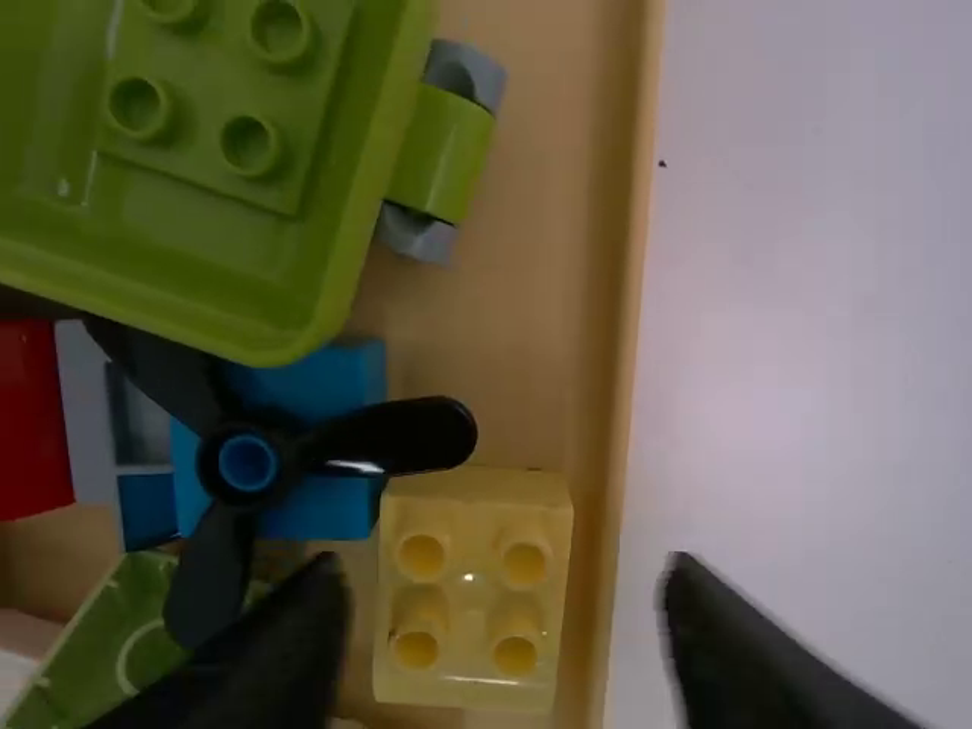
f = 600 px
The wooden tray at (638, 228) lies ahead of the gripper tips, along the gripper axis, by 3.7 cm.
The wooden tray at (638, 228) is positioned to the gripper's right.
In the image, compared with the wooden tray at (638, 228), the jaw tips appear lower.
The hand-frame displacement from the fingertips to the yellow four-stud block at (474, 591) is 0.5 cm left, 0.3 cm down and 0.2 cm forward.
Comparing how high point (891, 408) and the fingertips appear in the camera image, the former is higher.
